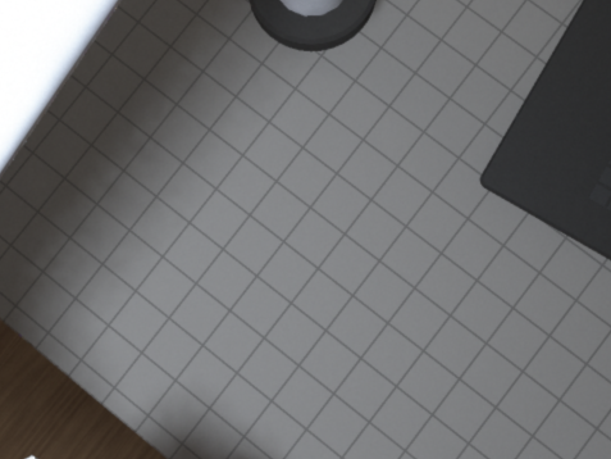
1. ok so the surface at (72, 455) and the surface at (195, 457), which one is further away from the camera in this shot
Reply in plain English.
The more distant is the surface at (72, 455).
2. What is the distance between the camera and the surface at (356, 149) in cm? Round it. Reply in plain English.
About 100 cm from the camera.
3. Give me the direct distance from the surface at (356, 149) to the surface at (72, 455). I need it in cm. Round it. Reply in plain English.
Around 85 cm, point to point.
4. Distance of the surface at (4, 327) relative to the surface at (31, 23) in cm? Round it. Reply in plain English.
Best guess: 127 cm.
